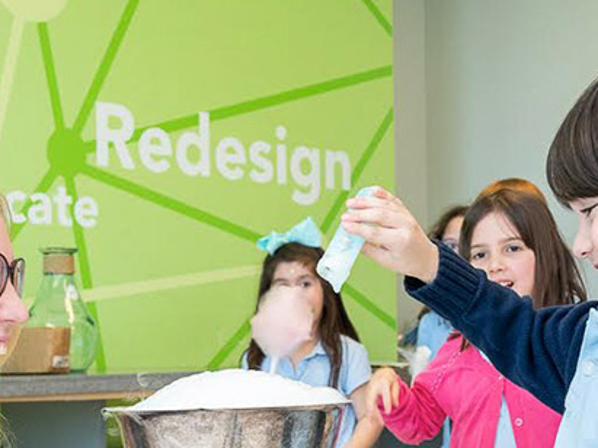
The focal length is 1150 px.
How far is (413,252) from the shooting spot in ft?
5.12

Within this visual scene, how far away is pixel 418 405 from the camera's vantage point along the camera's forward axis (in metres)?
2.53

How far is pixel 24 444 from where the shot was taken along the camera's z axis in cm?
277

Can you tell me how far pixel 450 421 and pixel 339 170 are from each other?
3.60 ft

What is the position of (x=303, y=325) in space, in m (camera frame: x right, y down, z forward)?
(0.01, 0.24, 2.77)

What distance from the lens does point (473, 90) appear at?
5049 millimetres

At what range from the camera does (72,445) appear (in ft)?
8.97

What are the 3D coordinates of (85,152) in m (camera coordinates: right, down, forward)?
(-0.57, -0.19, 3.06)

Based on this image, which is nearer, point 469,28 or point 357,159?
point 357,159

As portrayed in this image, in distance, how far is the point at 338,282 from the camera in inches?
57.2

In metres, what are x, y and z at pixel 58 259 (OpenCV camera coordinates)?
(-0.57, 0.08, 2.72)

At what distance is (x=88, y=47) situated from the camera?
3.10m

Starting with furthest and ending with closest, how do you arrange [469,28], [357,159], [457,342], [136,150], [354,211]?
[469,28]
[357,159]
[136,150]
[457,342]
[354,211]

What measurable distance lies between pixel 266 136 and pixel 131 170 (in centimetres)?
53

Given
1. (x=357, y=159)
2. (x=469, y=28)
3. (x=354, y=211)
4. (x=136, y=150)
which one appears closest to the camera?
(x=354, y=211)

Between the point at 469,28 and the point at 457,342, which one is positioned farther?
the point at 469,28

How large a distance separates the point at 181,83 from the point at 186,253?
49 centimetres

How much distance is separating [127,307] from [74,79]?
2.07 feet

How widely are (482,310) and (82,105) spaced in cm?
168

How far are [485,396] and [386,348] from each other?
51.4 inches

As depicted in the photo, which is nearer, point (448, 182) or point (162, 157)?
point (162, 157)

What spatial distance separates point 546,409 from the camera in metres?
2.37

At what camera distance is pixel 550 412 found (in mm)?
2377
